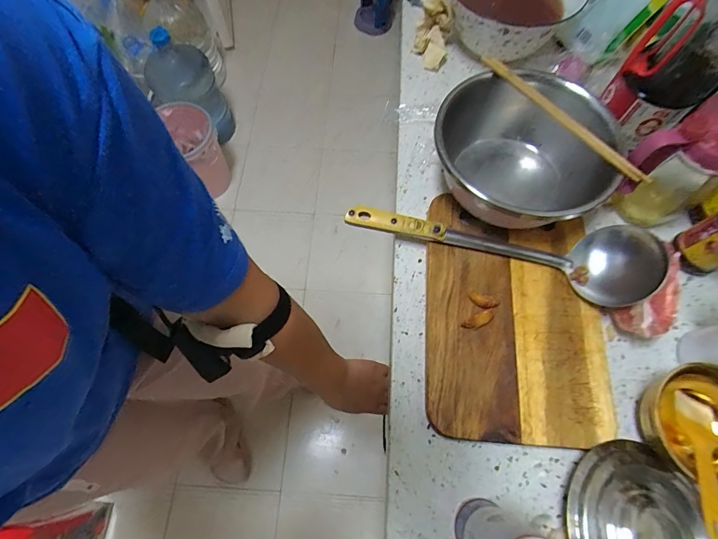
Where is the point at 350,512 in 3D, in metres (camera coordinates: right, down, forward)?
(-0.021, 0.664, 1.044)

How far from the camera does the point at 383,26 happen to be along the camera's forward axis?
1.76 m

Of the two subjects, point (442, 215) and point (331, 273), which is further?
point (331, 273)

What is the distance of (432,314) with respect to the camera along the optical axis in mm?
449

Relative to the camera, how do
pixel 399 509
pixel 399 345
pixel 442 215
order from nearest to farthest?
pixel 399 509 < pixel 399 345 < pixel 442 215

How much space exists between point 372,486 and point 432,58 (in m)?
1.07

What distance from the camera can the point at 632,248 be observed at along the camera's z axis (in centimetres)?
40.6

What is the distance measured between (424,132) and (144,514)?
1.27 m

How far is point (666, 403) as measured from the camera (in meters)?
0.42

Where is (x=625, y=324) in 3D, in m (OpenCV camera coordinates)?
(0.300, 0.061, 0.423)

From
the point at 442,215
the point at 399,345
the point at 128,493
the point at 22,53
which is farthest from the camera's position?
the point at 128,493

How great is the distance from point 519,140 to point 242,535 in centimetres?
114.1

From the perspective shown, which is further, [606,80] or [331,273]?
[331,273]

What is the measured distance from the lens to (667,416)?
1.364 ft

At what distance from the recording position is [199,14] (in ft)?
5.73

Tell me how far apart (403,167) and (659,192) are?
0.33m

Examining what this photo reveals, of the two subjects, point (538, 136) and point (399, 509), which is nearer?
point (399, 509)

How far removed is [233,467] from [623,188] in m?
1.15

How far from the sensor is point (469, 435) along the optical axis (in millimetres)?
399

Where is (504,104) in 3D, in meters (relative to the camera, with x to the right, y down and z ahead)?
(0.178, -0.201, 0.456)

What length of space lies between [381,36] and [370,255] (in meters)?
1.13

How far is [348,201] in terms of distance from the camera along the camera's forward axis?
149.3 centimetres

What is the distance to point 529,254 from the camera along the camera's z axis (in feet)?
1.51
